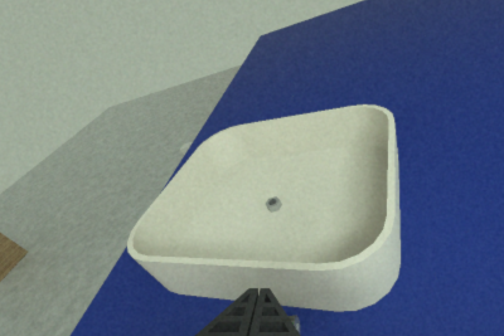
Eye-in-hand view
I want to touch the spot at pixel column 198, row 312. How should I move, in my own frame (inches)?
Left by 3.4 inches, down by 4.5 inches and forward by 5.8 inches.
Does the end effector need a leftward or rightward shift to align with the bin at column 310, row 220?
Right.
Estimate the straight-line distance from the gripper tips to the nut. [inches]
9.7 inches.
